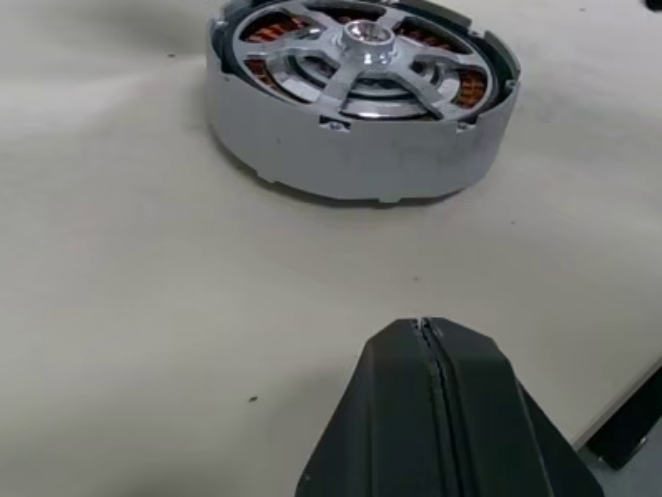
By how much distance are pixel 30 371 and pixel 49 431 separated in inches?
0.61

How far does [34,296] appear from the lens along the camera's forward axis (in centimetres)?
14.8

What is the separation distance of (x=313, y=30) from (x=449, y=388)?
161 mm

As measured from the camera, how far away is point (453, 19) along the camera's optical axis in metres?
0.222

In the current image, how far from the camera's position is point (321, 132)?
6.63 inches

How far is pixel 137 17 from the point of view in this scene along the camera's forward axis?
0.256 metres

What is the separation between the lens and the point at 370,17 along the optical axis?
222 millimetres

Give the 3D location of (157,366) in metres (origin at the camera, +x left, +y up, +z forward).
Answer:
(0.036, -0.025, 0.136)

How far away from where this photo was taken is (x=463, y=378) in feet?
0.238

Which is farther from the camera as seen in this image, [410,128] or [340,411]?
[410,128]

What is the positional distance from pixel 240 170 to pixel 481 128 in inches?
2.74

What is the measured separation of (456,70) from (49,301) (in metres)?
0.133

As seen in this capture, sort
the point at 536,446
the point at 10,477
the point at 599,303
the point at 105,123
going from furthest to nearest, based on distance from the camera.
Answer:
the point at 105,123, the point at 599,303, the point at 10,477, the point at 536,446

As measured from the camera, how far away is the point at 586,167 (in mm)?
214

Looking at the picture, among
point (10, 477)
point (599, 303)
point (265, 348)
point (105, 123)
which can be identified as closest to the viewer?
point (10, 477)

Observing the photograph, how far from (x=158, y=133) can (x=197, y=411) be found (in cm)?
10.3

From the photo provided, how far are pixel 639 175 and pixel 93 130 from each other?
17.4 centimetres

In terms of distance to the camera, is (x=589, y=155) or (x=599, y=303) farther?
(x=589, y=155)

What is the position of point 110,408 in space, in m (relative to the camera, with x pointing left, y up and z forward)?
(0.043, -0.031, 0.127)

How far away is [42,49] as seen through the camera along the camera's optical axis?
231mm

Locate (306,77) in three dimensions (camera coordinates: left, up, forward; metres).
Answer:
(0.007, 0.048, 0.187)

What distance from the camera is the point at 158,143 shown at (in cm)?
19.8

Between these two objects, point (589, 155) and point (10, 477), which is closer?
point (10, 477)
